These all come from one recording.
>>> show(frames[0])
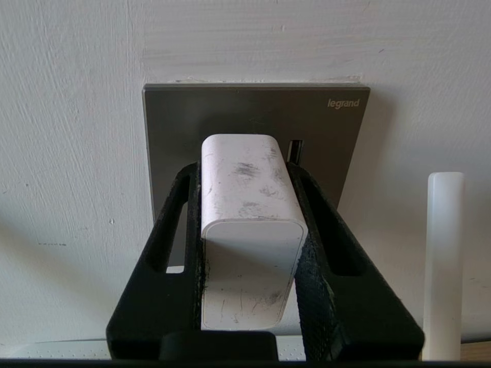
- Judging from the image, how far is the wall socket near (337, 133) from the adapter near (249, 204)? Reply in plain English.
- Roughly 6.3 centimeters in a straight line.
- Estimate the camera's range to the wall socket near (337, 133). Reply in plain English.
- The wall socket near (337, 133) sits about 13.7 centimeters away.
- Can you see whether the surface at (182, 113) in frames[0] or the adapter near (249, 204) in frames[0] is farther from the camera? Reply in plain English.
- The surface at (182, 113) in frames[0] sits farther back.
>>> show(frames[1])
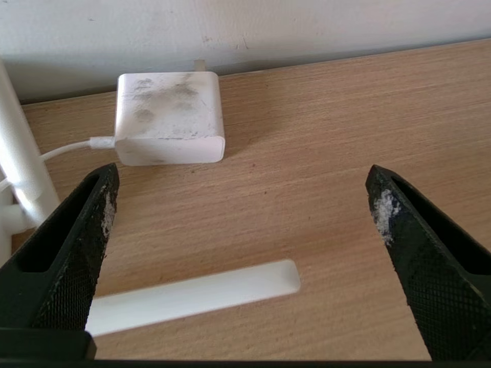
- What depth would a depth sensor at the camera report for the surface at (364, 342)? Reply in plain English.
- It's 18.3 centimeters away.
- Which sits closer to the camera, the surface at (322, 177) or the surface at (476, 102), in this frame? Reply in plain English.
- That's the surface at (322, 177).
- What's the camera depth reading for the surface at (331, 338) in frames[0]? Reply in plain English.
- Estimated at 7.0 centimeters.
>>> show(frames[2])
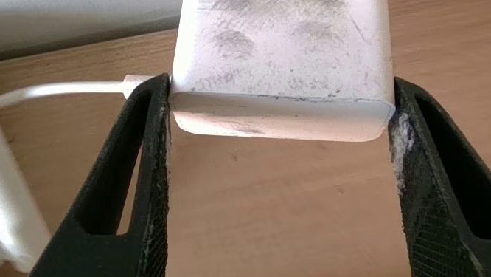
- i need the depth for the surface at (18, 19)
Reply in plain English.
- I'd estimate 22.8 centimeters.
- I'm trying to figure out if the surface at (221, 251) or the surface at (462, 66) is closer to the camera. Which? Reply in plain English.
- the surface at (221, 251)
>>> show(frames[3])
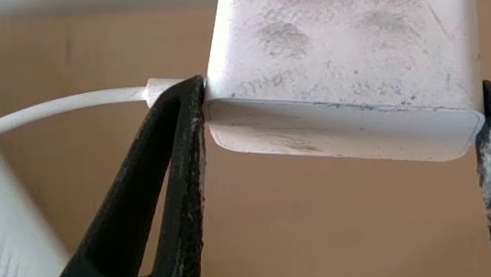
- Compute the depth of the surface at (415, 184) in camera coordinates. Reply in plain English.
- About 36.1 centimeters.
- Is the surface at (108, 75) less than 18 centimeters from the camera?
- no
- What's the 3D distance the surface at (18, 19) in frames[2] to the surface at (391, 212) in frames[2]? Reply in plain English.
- Straight line: 20.0 centimeters.
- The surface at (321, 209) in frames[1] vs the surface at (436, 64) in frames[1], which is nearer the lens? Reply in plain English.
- The surface at (321, 209) in frames[1] sits closer.
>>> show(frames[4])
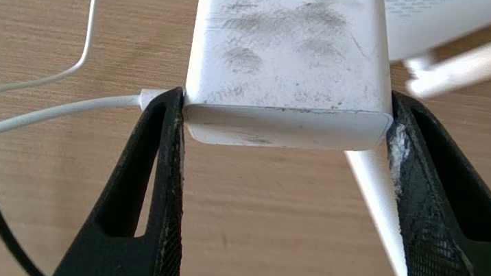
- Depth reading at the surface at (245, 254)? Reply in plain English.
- 25.0 centimeters or so.
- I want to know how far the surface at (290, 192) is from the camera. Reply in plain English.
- 25.5 centimeters or so.
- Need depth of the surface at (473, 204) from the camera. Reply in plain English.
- I'd say 9.4 centimeters.
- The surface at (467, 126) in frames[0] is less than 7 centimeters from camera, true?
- no
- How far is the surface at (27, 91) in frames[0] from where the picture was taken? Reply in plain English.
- Its depth is about 11.5 centimeters.
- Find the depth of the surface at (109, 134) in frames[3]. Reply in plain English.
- It's 37.2 centimeters away.
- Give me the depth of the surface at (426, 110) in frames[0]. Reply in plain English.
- Somewhere near 14.7 centimeters.
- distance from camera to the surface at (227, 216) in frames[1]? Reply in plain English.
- That's 21.0 centimeters.
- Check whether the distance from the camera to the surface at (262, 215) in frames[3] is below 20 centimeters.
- no
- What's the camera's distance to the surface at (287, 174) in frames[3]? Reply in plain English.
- Approximately 36.1 centimeters.
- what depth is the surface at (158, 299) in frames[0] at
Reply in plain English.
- About 6.8 centimeters from the camera.
